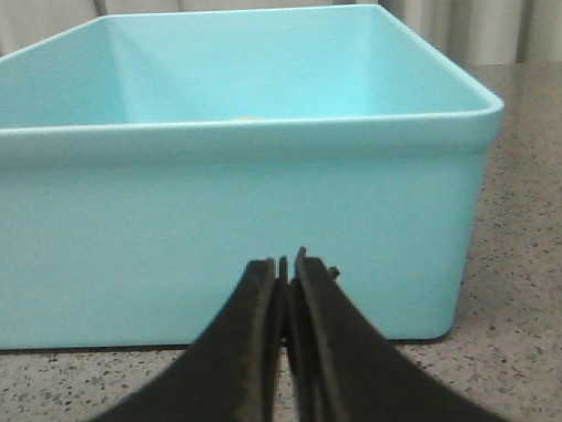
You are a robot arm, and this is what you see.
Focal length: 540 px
What's the distance between pixel column 550, row 268 and pixel column 298, row 295 (cm)? Leave out the unit.
=> 20.9
Tell me how far into the scene pixel column 339, row 42 sits, measured from the camera. I need it in cm. Leave out the unit.
=> 46.2
What is the depth value of pixel column 384, row 209 (cm)? Leave out the unit.
=> 19.5
how far away is pixel column 192, row 307 from pixel column 438, row 270
I need it in cm. Leave out the unit.
=> 9.7
